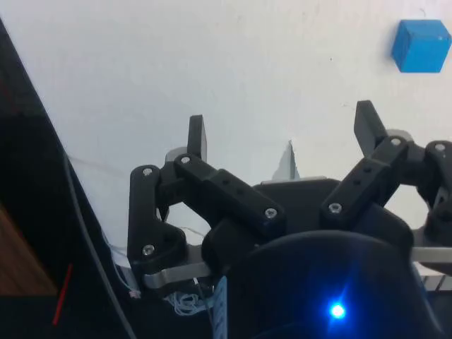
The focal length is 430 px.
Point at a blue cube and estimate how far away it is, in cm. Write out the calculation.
Location: (421, 45)
Opposite edges: (420, 20), (420, 73)
Size in the image = 73 − 20 = 53 px
Physical size ≈ 6.5 cm
Distance = focal length × physical size ÷ size in the image = 430 × 6.5 ÷ 53 = 52.7 cm
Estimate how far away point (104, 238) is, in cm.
91.3
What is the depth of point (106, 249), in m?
1.02
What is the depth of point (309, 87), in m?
0.62
